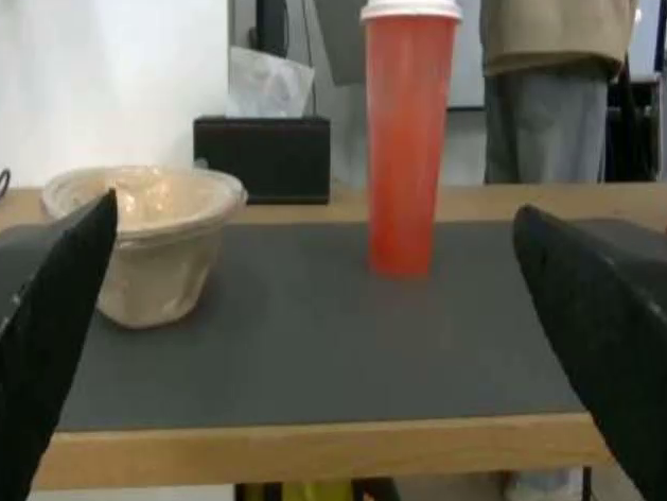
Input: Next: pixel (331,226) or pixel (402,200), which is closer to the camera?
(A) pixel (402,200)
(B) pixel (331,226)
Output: A
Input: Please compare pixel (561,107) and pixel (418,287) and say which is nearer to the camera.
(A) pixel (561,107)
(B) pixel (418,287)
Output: B
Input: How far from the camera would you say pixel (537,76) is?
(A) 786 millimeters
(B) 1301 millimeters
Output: B
